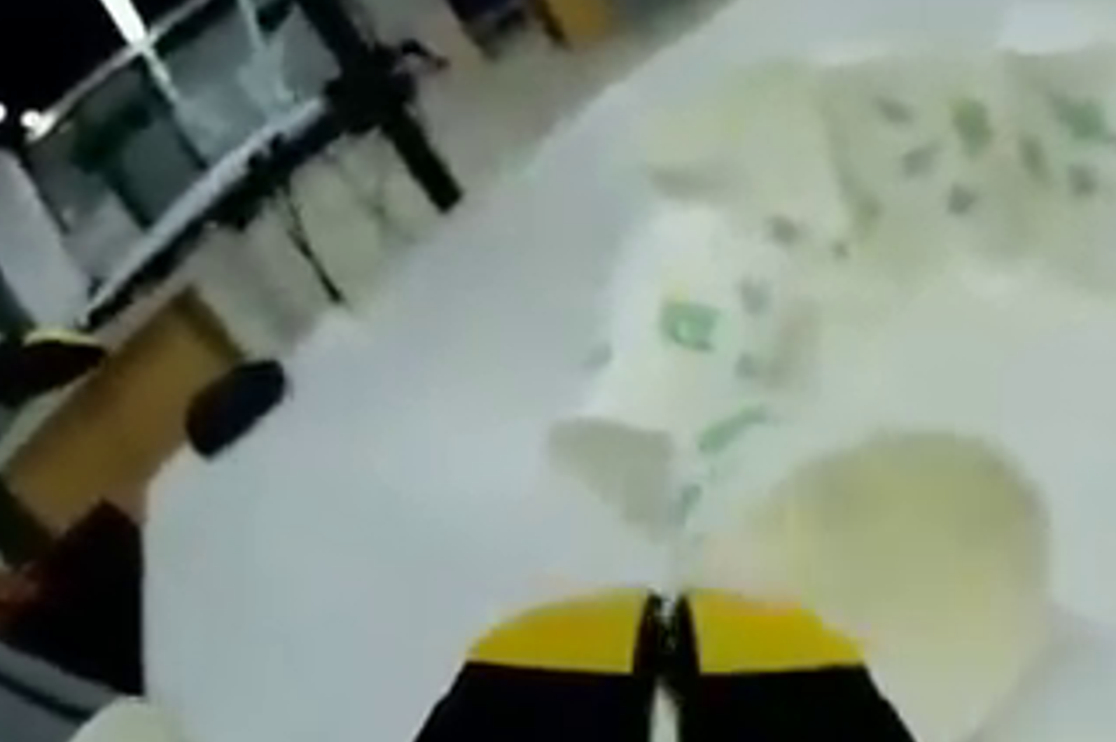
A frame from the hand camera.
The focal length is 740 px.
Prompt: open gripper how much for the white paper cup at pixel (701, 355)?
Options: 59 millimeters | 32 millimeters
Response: 59 millimeters

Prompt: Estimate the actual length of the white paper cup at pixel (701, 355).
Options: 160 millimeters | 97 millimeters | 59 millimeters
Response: 97 millimeters

